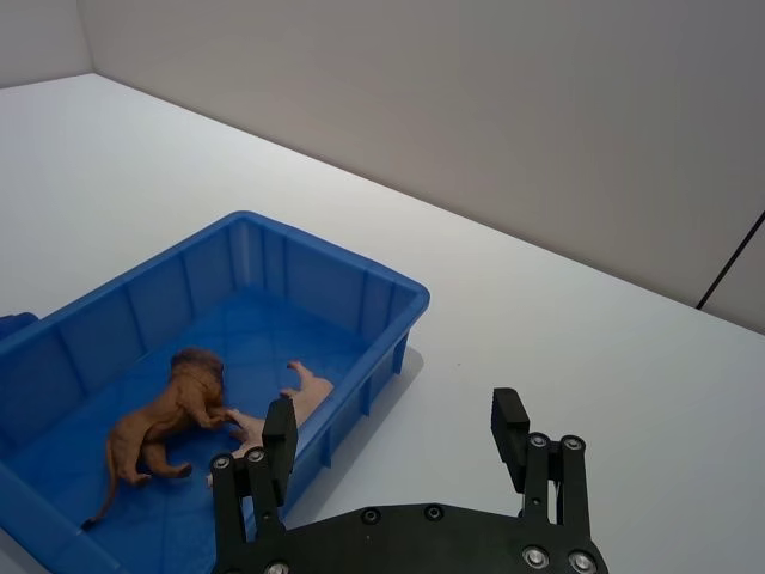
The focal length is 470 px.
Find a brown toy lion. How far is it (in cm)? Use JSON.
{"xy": [193, 397], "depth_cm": 28.6}
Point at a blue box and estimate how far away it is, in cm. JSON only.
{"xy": [254, 289], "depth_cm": 41.5}
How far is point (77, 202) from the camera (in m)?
0.507
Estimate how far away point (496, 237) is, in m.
0.534
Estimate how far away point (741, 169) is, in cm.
40.2
